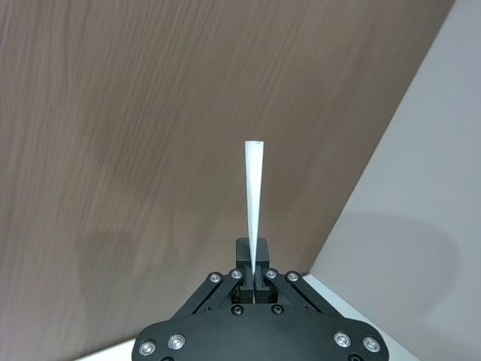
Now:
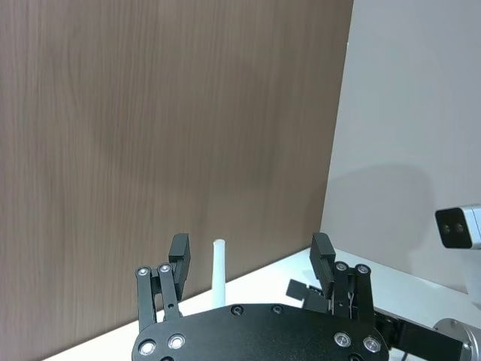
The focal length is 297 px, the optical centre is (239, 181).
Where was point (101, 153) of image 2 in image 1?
[97, 119]
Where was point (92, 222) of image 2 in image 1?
[52, 212]
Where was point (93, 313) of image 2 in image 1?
[20, 320]
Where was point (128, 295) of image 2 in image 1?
[77, 301]
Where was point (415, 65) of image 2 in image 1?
out of view
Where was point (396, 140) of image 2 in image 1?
[441, 200]
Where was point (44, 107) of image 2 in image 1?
[18, 18]
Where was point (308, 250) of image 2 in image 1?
hidden
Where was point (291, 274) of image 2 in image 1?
hidden
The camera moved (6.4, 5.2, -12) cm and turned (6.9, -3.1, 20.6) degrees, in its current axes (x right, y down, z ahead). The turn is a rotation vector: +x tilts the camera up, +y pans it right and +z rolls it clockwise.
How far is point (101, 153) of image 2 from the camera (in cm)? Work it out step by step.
In image 1: (97, 119)
Lens distortion: small
Corrected for the turn = (97, 119) rotated by (-6.9, 3.1, -20.6) degrees = (111, 205)
Parallax in y = 205 - 153 = 52 px
Pixels from centre = 205 - 181 = 24 px
Depth = (focal length × move down - pixels from centre × move ahead) / parallax = (297 × 5.2 - 24 × (-12)) / 52 = (1544.4 - (-288)) / 52 = 1832.4 / 52 = 35.2 cm
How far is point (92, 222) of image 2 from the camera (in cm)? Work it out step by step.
In image 1: (52, 212)
Lens distortion: small
Corrected for the turn = (52, 212) rotated by (-6.9, 3.1, -20.6) degrees = (97, 308)
Parallax in y = 308 - 222 = 86 px
Pixels from centre = 308 - 181 = 127 px
Depth = (focal length × move down - pixels from centre × move ahead) / parallax = (297 × 5.2 - 127 × (-12)) / 86 = (1544.4 - (-1524)) / 86 = 3068.4 / 86 = 35.7 cm
